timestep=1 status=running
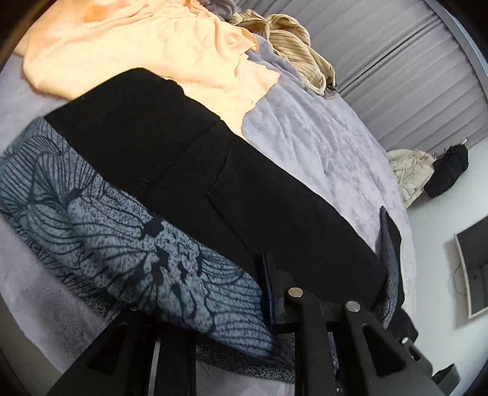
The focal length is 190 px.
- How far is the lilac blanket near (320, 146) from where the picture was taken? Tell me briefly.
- Depth: 13.8 inches.
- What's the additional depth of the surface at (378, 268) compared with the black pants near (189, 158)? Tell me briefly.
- 3.6 inches, approximately.
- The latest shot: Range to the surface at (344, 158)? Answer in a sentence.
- It's 15.8 inches away.
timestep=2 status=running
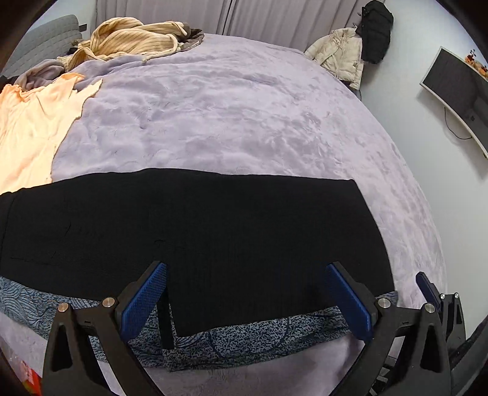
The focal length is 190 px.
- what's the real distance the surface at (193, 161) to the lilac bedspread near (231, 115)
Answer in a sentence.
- They're about 5.4 inches apart.
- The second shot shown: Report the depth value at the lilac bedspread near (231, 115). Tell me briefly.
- 12.2 inches from the camera.
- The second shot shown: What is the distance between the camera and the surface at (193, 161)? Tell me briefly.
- About 9.3 inches from the camera.
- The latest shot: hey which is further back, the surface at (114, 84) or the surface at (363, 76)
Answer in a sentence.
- I think the surface at (363, 76).
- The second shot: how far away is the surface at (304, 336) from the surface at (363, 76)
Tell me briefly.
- Roughly 82.4 inches.
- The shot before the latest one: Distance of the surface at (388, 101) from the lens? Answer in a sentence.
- It's 47.1 inches away.
